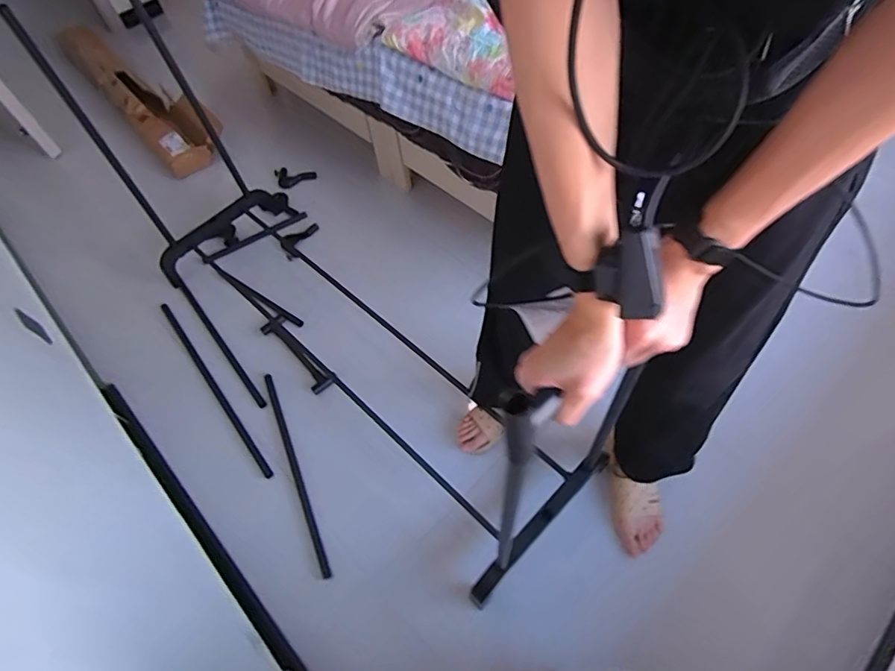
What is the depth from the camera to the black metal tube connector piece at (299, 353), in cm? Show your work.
Opposite edges: (268, 318), (327, 388)
True span across the line of sight ≈ 26.5 cm
Apparent span = sqrt((327 - 268)^2 + (388 - 318)^2) = 92 px
Focal length ≈ 510 px
Depth = focal length * true span / apparent span = 510 * 26.5 / 92 = 146.9 cm
